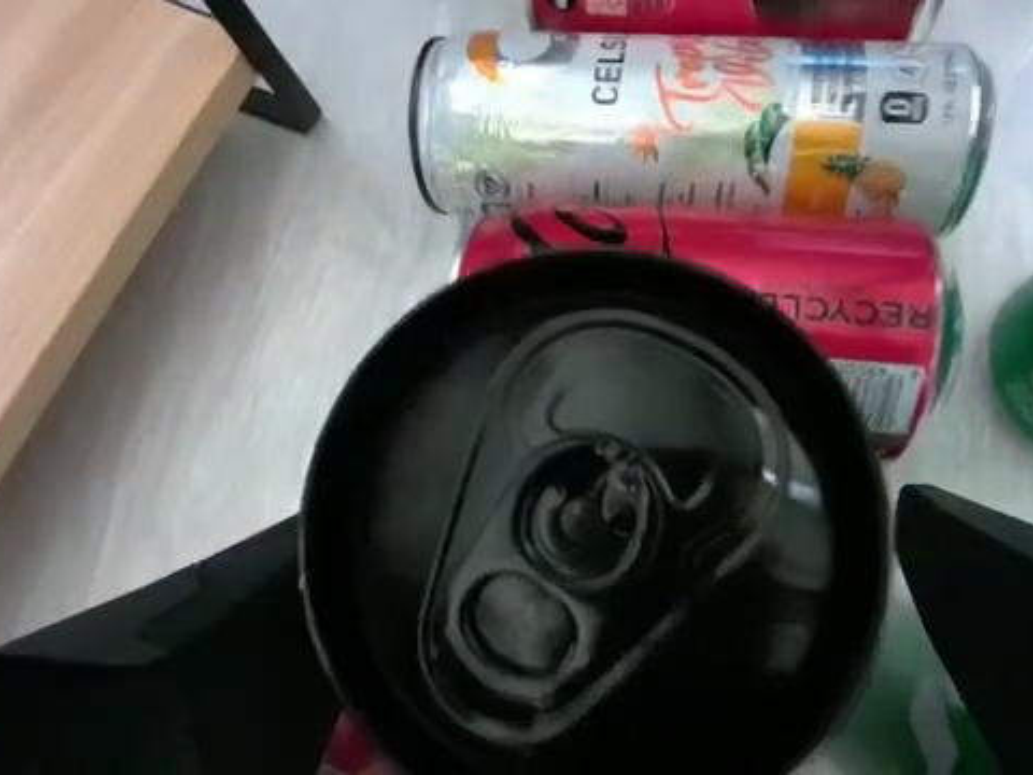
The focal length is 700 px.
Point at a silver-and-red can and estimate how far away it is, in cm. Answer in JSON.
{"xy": [853, 280], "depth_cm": 17.1}
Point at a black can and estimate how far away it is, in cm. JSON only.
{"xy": [595, 515], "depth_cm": 7.4}
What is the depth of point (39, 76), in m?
0.231
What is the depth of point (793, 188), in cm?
19.5
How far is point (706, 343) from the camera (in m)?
0.079
